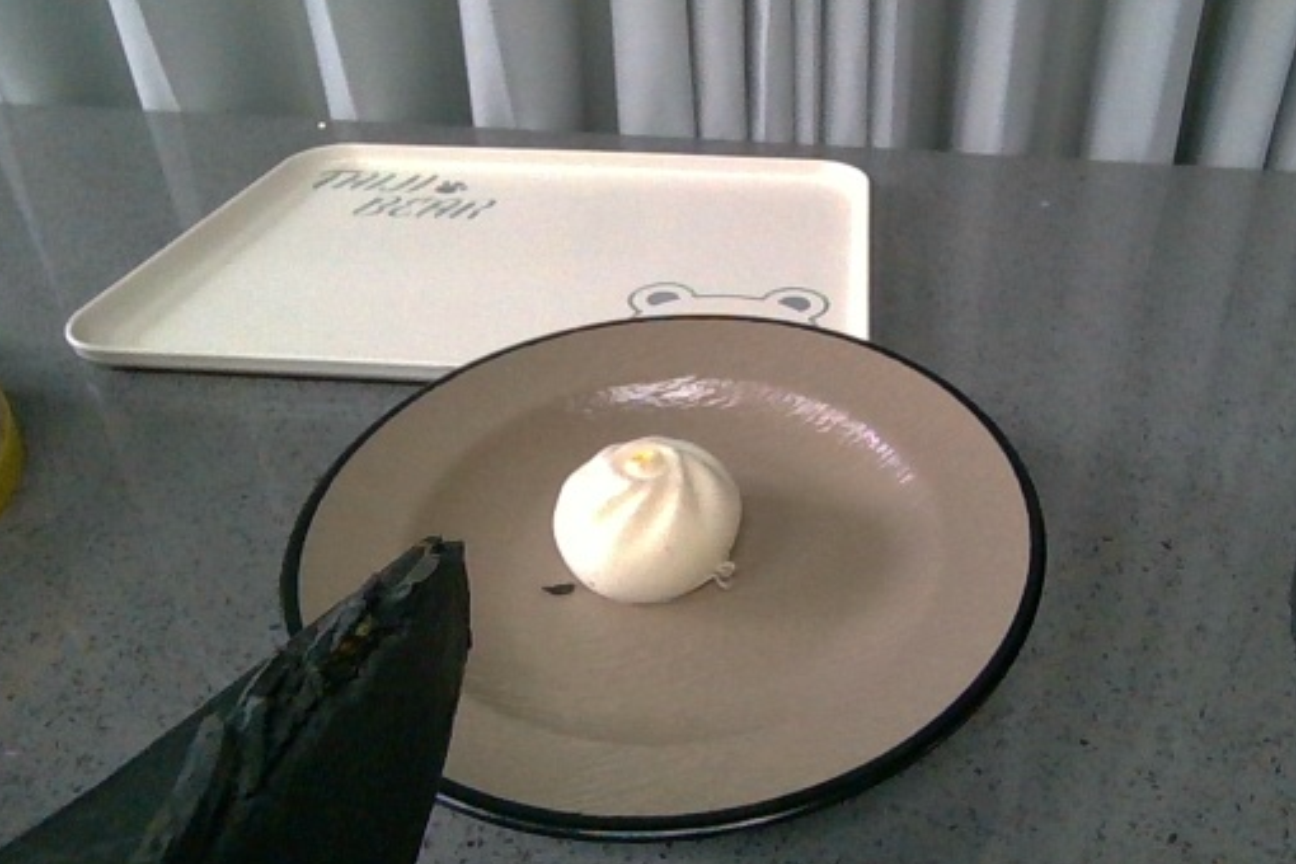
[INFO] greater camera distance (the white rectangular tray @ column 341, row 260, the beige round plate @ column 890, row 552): white rectangular tray
